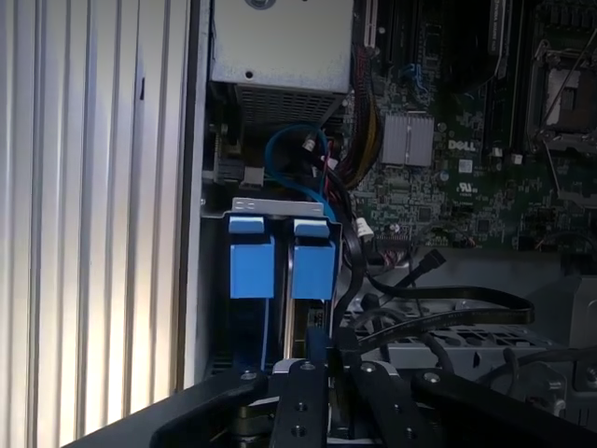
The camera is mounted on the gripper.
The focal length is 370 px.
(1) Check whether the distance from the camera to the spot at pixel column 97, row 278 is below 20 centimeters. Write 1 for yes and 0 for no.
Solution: 0
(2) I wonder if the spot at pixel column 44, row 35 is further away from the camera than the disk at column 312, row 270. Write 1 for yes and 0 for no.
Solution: 1
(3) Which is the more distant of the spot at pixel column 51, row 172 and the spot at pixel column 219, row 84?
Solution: the spot at pixel column 51, row 172
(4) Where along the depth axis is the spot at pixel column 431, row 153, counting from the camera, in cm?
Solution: 32.3 centimeters
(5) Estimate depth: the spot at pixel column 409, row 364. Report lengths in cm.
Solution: 25.2 centimeters
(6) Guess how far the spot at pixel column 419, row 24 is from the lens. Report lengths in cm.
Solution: 30.9 centimeters
